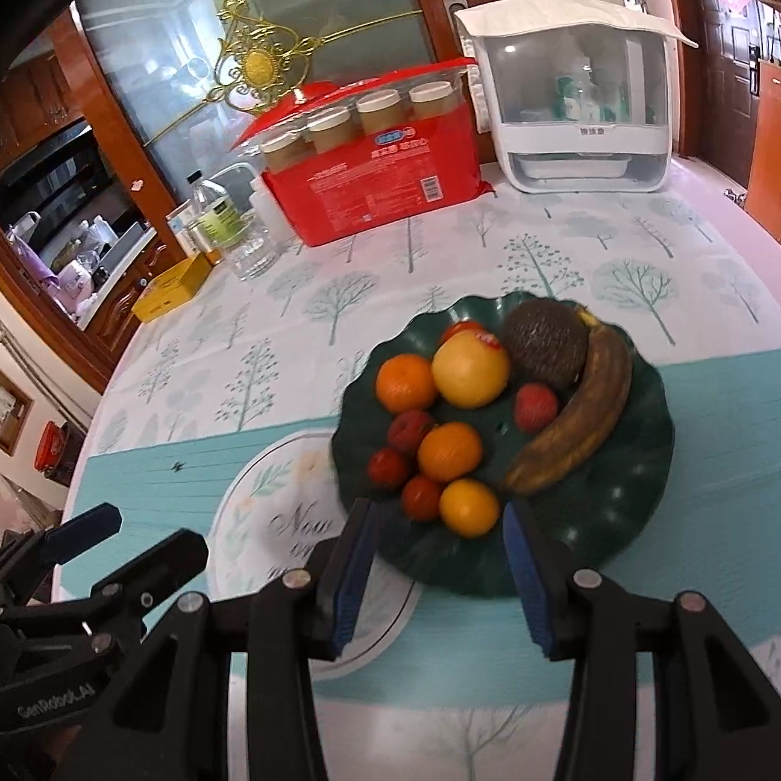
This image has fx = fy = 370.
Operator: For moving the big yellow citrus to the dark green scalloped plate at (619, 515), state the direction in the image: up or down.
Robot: Down.
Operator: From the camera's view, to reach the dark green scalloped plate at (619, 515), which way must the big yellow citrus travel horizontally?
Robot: Right.
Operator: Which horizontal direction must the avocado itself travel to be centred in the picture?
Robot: Left.
